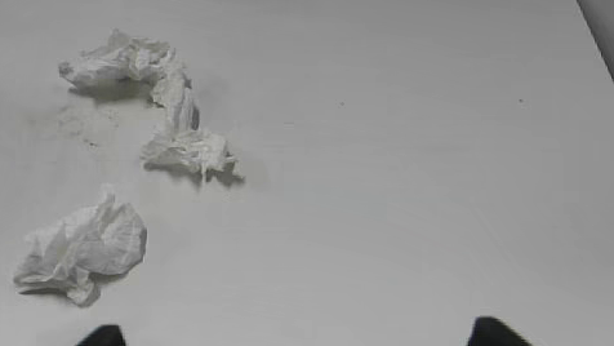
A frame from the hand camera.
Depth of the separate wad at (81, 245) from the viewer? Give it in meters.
0.35 m.
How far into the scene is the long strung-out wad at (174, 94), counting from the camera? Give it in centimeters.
45 cm.
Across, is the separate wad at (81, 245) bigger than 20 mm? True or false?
True.
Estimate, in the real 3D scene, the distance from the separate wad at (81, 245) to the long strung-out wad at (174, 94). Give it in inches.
6 in.
